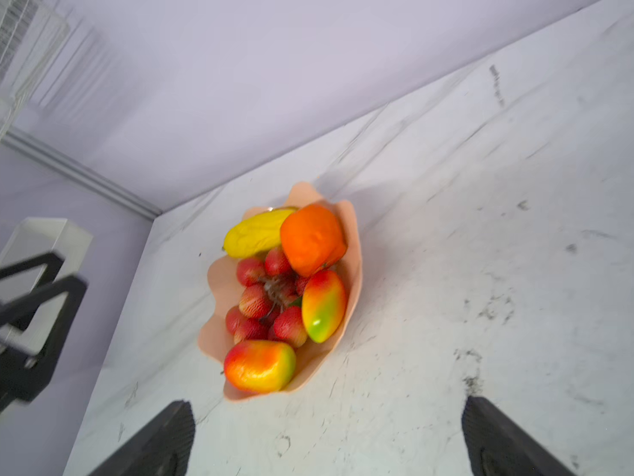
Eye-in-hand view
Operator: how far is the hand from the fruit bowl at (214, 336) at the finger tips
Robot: 32.6 centimetres.
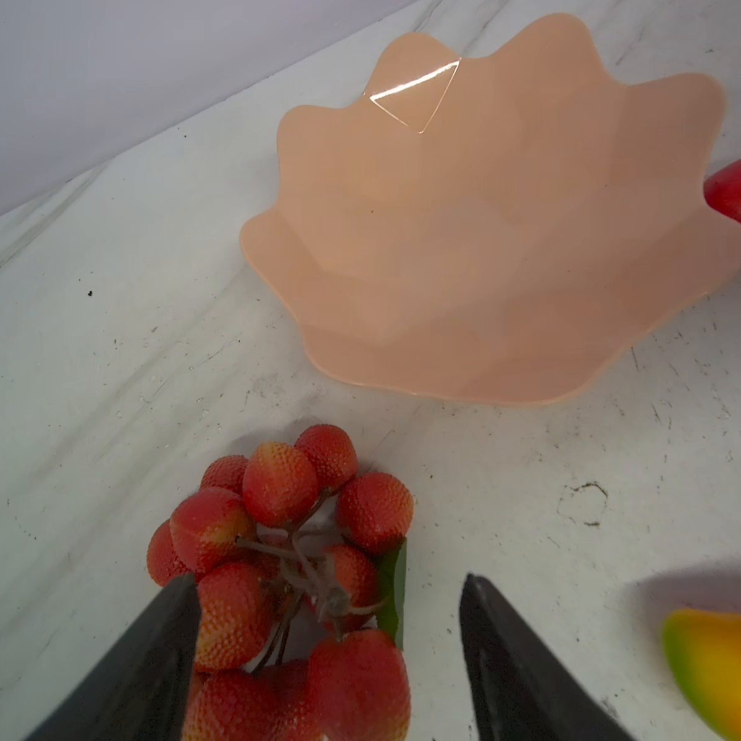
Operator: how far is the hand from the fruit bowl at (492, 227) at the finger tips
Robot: 25.1 centimetres.
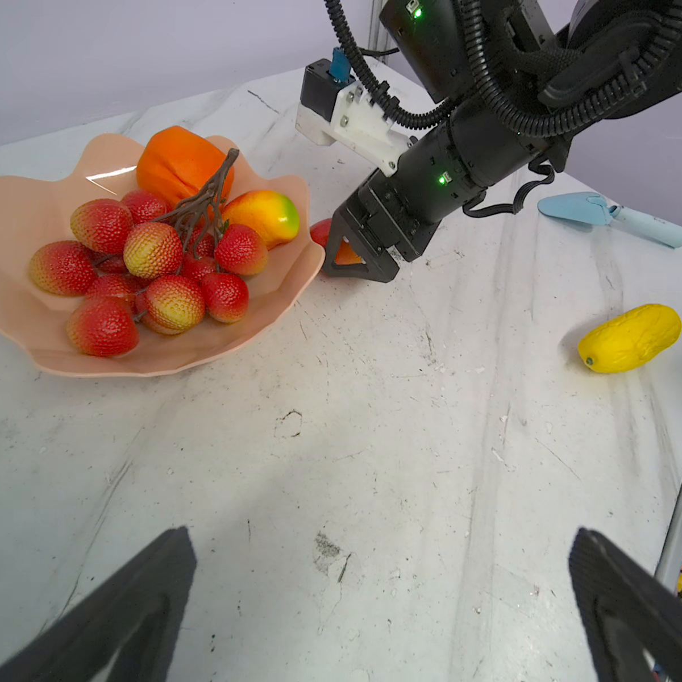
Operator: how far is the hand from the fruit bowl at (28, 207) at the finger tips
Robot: 37.9 centimetres.
